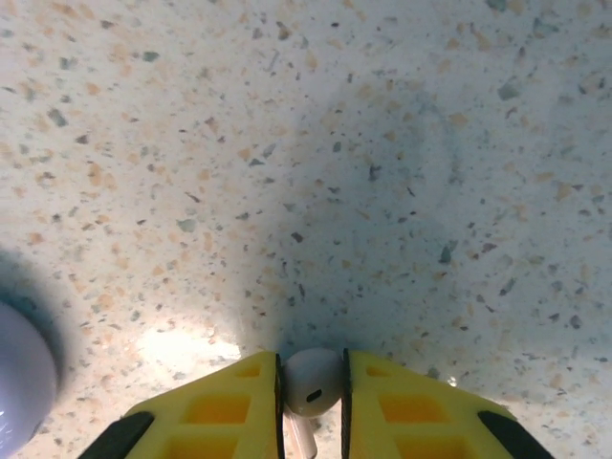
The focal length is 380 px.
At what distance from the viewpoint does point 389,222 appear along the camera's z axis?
8.6cm

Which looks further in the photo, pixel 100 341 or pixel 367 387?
pixel 100 341

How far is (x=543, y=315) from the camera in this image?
0.285ft

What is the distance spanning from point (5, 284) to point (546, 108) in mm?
141

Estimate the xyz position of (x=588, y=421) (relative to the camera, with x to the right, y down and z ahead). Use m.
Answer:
(0.070, 0.047, 0.092)

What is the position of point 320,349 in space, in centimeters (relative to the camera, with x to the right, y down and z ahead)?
(0.3, 2.8, 9.1)

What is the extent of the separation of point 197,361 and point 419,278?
0.205 ft

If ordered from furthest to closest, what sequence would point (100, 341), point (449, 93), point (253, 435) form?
point (100, 341) → point (449, 93) → point (253, 435)

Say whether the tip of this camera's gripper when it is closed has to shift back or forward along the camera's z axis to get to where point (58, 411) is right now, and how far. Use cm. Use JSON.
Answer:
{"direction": "forward", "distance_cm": 1.8}

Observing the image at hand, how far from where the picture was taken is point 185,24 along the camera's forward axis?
0.081 m

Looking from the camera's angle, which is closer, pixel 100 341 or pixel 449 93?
pixel 449 93

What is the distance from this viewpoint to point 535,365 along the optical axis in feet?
0.295

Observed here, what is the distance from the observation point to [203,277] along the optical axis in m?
0.095

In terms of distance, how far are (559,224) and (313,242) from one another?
0.055 m

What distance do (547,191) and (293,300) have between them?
6.3cm

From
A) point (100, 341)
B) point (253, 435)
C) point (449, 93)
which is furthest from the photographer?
point (100, 341)

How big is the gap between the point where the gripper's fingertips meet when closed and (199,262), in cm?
3.9

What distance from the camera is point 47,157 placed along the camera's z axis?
0.303ft

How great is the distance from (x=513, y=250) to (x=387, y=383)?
1.66 inches

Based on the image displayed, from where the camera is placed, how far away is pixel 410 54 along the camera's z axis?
0.254ft

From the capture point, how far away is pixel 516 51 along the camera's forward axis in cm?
7.5

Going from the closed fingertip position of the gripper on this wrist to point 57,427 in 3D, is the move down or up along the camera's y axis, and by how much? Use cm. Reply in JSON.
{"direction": "down", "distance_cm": 2.5}

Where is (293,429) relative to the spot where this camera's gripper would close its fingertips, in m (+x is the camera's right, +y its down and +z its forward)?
(-0.005, 0.017, 0.005)

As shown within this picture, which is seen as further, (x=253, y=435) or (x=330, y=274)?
(x=330, y=274)

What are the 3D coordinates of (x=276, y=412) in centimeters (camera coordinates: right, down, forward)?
(-0.6, 3.3, 6.9)

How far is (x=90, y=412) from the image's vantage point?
110mm

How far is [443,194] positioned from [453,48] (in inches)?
1.19
